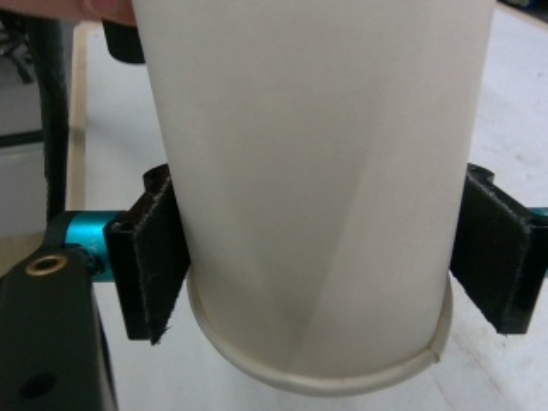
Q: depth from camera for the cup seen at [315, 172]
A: 61 millimeters
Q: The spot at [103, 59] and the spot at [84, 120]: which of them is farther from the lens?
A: The spot at [103, 59]
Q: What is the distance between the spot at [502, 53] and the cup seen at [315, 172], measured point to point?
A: 427 millimeters
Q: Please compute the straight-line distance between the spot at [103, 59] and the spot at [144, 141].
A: 164 millimeters
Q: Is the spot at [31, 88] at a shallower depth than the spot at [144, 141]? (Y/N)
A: N
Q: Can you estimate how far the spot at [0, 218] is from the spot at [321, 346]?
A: 1271 millimeters
